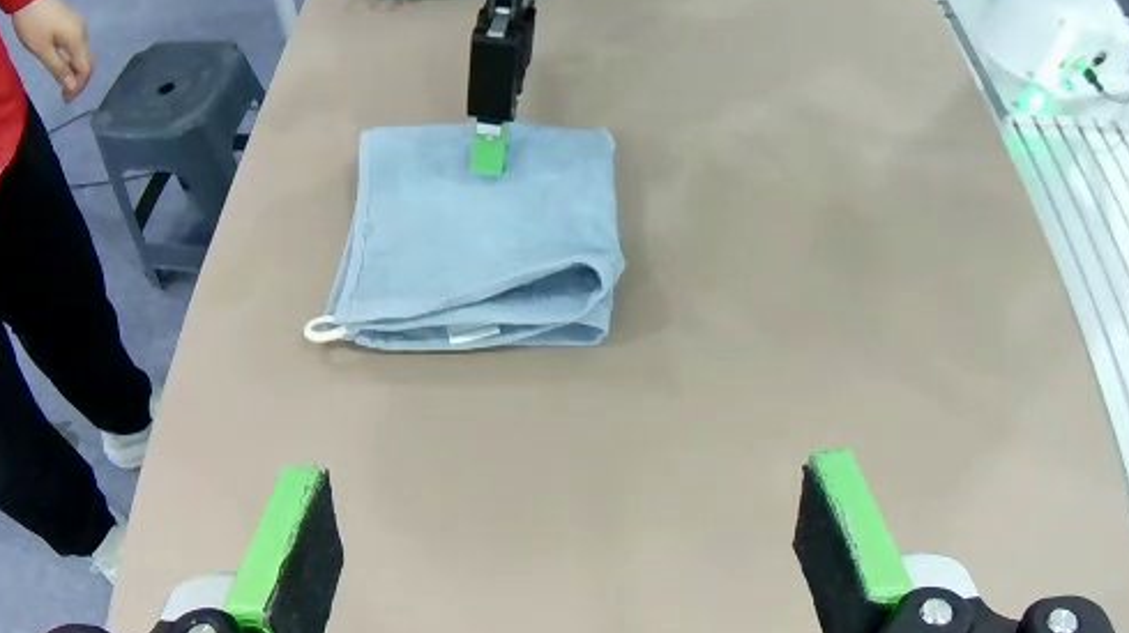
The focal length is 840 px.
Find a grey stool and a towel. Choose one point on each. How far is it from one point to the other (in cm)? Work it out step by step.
Grey stool: pixel (167, 120), depth ≈ 133.1 cm
Towel: pixel (464, 261), depth ≈ 52.7 cm
Gap across the image ≈ 67.2 cm
Depth gap = 133.1 − 52.7 = 80.4 cm
Straight-line distance = √(gap across the image² + depth gap²) = √(67.2² + 80.4²) = 104.8 cm
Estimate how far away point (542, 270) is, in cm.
50.7
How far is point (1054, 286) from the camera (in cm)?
51.6
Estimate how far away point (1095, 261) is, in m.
0.700
